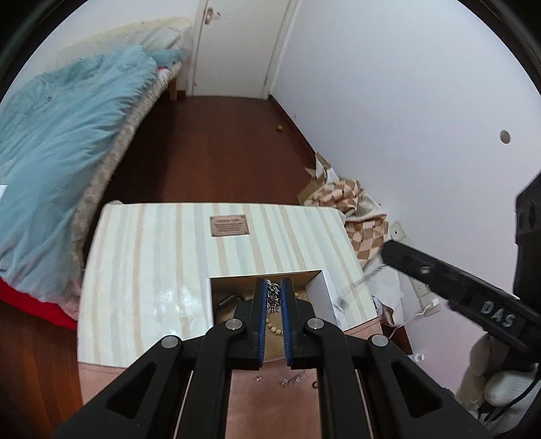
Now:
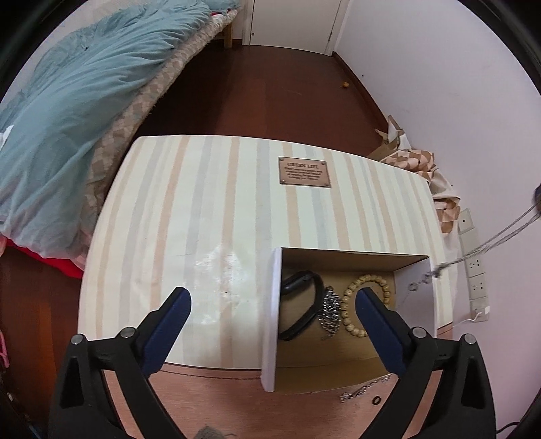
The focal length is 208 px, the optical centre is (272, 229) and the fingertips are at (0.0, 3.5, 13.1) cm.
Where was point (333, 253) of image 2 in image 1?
[249, 277]
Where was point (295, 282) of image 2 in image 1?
[225, 300]
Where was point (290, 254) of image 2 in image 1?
[219, 282]
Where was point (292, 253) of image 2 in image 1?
[219, 281]
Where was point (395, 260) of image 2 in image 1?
[298, 277]
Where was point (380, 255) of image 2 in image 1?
[284, 275]
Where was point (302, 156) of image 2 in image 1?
[227, 213]
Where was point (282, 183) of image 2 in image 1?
[213, 236]
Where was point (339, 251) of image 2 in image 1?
[252, 276]
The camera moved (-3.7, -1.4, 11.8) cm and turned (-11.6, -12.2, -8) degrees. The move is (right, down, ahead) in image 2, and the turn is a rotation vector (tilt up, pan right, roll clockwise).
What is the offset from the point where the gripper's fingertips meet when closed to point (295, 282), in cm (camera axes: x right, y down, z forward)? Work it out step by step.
Same point in image 1: (225, 300)
Lens distortion: too large to triangulate
Depth by eye ≈ 19.5 cm
Right of the camera = (x - centre x) * depth / focal length = (295 - 272) * 19.5 / 208 = 2.2 cm
Down from the camera = (y - centre y) * depth / focal length = (282 - 229) * 19.5 / 208 = 5.0 cm
Offset = (right, down, depth) - fingertips = (2.2, 5.0, 19.5) - (0.0, 3.5, 13.1) = (2.2, 1.5, 6.4) cm
Is that point where the fingertips would close? no
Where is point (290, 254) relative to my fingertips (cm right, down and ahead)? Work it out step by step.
Same point in image 1: (219, 282)
Lens distortion: too large to triangulate
Depth by eye ≈ 18.2 cm
Right of the camera = (x - centre x) * depth / focal length = (290 - 272) * 18.2 / 208 = 1.6 cm
Down from the camera = (y - centre y) * depth / focal length = (254 - 229) * 18.2 / 208 = 2.2 cm
Offset = (right, down, depth) - fingertips = (1.6, 2.2, 18.2) - (0.0, 3.5, 13.1) = (1.6, -1.3, 5.1) cm
Is that point where the fingertips would close? no
